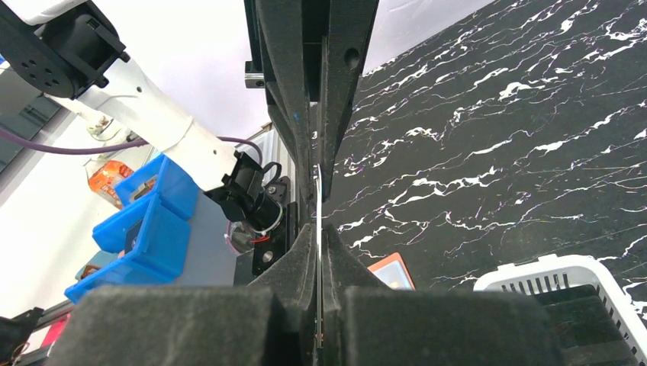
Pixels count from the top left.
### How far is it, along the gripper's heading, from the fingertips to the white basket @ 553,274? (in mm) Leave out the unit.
44

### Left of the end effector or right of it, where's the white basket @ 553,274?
right

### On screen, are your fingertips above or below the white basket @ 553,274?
above

